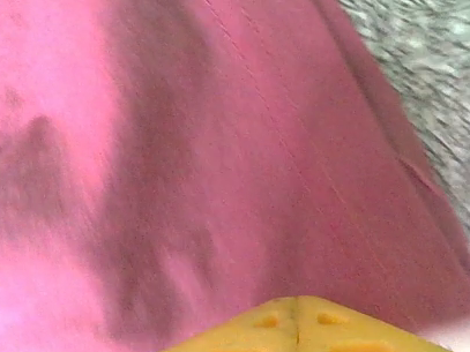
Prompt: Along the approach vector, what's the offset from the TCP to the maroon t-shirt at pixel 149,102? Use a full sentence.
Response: In the pointing direction, the distance still to close between the jaws and the maroon t-shirt at pixel 149,102 is 35 mm.

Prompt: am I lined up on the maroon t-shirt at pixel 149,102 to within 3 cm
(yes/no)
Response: No.

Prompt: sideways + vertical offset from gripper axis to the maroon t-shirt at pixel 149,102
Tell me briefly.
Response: Move 35 mm to the left and 35 mm up.

